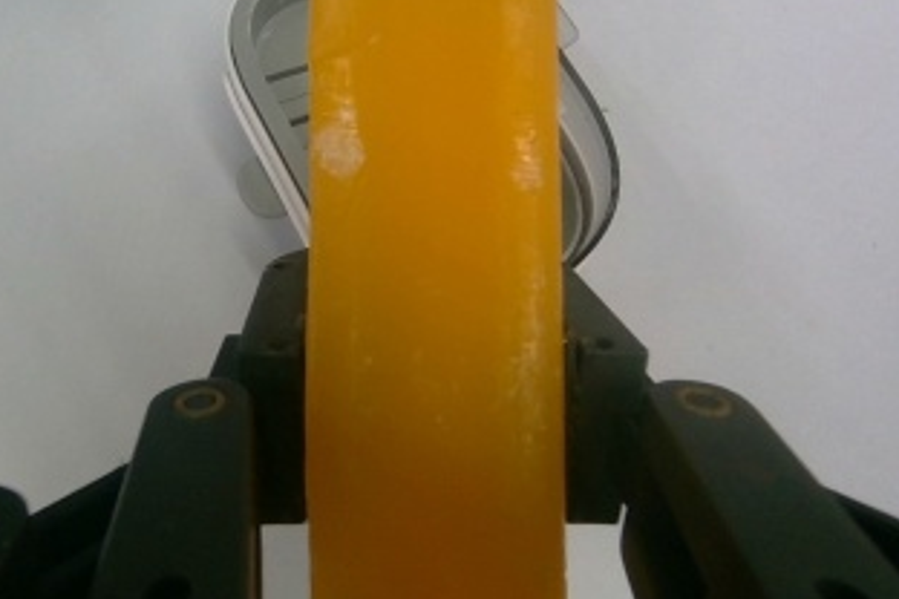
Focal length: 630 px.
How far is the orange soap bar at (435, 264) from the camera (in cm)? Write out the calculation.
True size ≈ 2.8 cm
Opposite edges: (312, 264), (560, 264)
Apparent size = 560 − 312 = 248 px
Distance = focal length × true size / apparent size = 630 × 2.8 / 248 = 7.1 cm
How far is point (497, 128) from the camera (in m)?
0.070
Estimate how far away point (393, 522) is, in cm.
6.9
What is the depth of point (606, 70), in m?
0.235
